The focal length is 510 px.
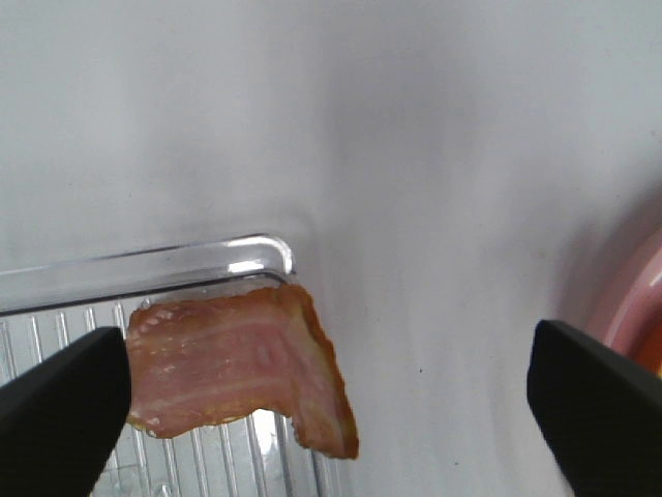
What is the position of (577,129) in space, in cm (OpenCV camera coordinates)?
(9.9, -3.8, 20.4)

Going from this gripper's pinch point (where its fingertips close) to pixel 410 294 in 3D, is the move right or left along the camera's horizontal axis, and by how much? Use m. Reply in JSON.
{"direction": "right", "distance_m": 0.033}

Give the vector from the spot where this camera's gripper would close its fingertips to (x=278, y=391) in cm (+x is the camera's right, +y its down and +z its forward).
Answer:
(-1.8, 2.7, 6.1)

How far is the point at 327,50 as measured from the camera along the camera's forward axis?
0.200 metres

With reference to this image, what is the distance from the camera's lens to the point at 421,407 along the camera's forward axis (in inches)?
8.08

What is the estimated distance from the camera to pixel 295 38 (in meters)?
0.200

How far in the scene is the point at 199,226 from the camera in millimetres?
200

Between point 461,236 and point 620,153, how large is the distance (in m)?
0.071

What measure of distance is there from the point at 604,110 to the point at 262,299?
0.502 feet

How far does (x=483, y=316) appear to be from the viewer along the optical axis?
8.07 inches

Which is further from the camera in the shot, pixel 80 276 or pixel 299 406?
pixel 80 276

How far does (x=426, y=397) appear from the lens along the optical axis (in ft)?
0.673

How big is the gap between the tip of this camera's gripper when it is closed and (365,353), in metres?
0.087

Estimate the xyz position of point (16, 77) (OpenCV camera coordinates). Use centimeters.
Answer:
(-11.9, -5.7, 19.7)

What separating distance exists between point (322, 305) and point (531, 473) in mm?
108

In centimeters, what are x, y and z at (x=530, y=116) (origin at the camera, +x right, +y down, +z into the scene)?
(8.0, -4.3, 20.3)

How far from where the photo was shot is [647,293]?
199 millimetres

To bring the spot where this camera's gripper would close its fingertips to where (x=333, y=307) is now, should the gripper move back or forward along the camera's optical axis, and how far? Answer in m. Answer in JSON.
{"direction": "forward", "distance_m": 0.082}

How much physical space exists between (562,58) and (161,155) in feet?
0.531

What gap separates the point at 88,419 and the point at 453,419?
14.8 cm

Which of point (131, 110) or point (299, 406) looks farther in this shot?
point (131, 110)

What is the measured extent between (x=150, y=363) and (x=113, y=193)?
67 mm

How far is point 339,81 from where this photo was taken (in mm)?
201

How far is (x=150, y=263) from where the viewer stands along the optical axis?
199mm
